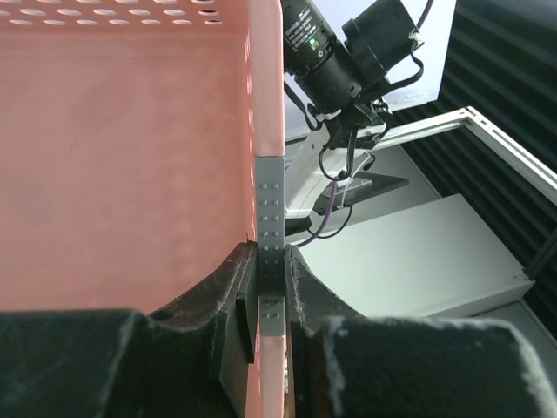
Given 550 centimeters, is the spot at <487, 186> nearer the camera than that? Yes
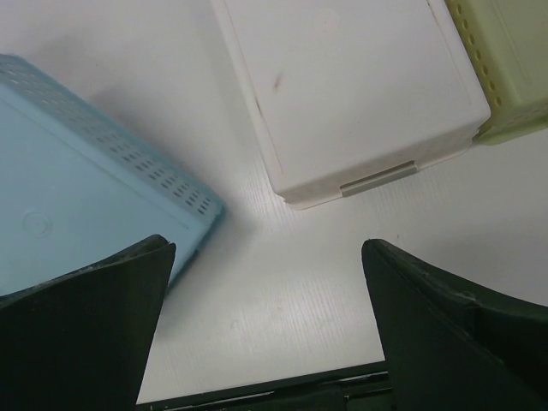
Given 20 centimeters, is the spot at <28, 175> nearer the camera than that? No
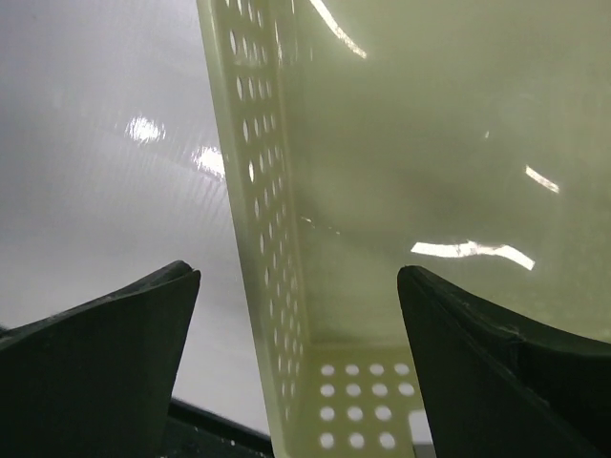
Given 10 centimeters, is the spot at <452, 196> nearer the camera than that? No
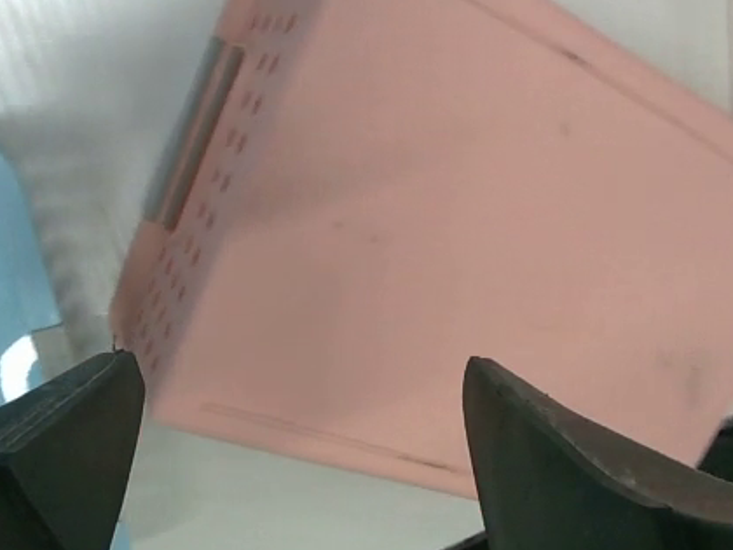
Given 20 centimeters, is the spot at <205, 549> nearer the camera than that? No
